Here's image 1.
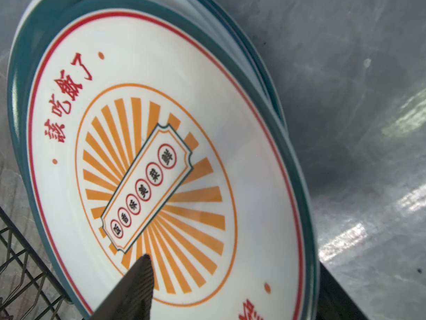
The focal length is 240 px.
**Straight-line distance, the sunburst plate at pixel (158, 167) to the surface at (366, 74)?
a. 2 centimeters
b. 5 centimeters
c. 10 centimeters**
c

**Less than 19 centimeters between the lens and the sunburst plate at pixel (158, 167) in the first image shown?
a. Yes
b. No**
a

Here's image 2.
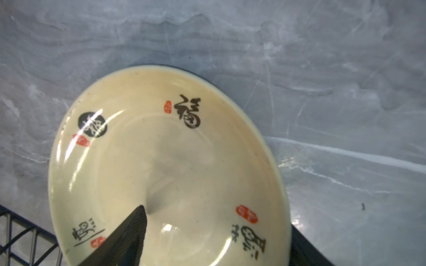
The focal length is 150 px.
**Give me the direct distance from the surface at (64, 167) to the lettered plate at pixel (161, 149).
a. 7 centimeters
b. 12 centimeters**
a

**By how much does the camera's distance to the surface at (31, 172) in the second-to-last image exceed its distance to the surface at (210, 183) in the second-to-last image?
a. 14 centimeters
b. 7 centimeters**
b

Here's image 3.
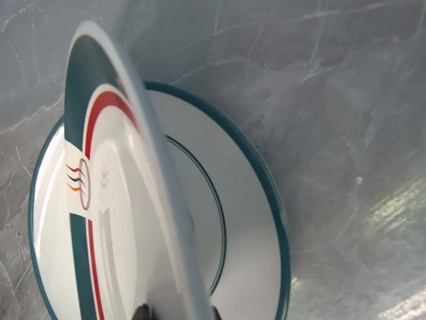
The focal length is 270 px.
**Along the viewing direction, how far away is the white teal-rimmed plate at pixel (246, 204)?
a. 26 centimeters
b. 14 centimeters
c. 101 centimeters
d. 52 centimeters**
b

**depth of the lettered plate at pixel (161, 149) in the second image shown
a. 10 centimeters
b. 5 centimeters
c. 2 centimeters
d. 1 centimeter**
a

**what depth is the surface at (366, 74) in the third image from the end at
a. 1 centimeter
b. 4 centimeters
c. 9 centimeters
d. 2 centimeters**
c

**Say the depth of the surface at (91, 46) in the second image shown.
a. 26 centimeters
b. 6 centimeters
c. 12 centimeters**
c

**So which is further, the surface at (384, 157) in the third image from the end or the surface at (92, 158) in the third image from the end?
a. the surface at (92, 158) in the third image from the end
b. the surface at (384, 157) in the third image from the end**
a

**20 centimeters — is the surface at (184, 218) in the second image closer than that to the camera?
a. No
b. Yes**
b

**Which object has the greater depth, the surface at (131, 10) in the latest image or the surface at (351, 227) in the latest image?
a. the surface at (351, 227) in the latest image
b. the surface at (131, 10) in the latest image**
b

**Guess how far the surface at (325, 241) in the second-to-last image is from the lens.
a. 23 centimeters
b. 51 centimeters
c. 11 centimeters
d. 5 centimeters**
c

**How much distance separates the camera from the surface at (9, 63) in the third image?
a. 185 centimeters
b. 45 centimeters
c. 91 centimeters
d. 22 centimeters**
d

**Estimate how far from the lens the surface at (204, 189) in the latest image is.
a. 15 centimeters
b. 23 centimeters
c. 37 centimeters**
a

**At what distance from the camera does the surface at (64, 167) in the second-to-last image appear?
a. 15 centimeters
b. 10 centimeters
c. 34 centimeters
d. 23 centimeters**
b

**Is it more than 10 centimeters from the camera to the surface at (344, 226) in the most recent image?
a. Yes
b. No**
a

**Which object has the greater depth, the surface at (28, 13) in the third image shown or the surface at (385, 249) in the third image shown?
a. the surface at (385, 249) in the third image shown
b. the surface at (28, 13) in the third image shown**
b

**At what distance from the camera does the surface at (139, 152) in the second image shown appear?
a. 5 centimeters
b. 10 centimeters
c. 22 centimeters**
b

